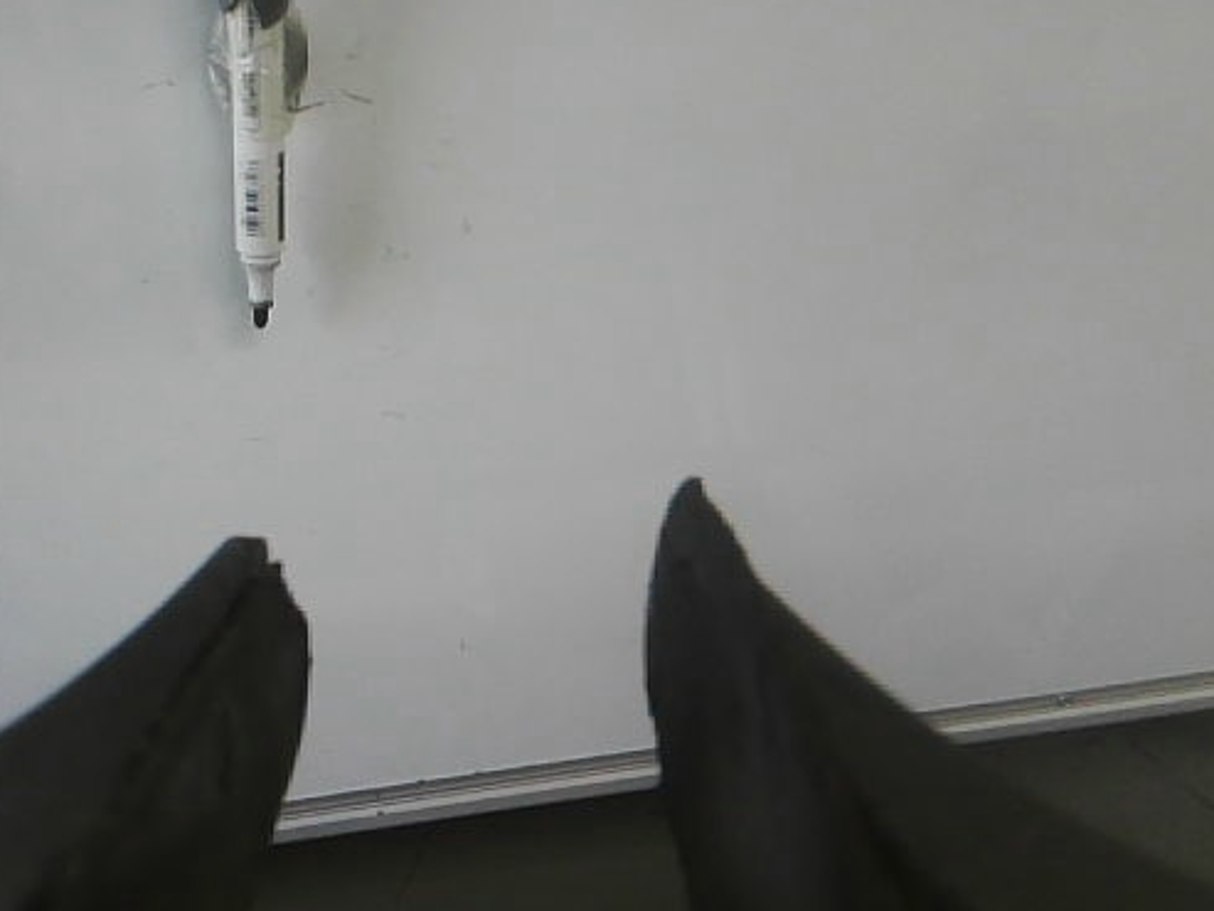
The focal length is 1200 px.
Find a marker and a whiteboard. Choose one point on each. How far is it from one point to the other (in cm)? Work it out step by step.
Marker: pixel (259, 38), depth ≈ 34.1 cm
Whiteboard: pixel (796, 156), depth ≈ 40.4 cm
Offset in the image plane ≈ 16.9 cm
Depth offset = 40.4 - 34.1 = 6.3 cm
Total distance = sqrt(offset in the image plane^2 + depth offset^2) = sqrt(16.9^2 + 6.3^2) = 18.0 cm
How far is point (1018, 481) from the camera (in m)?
0.458
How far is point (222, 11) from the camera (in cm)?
34.0
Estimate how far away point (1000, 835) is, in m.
0.071
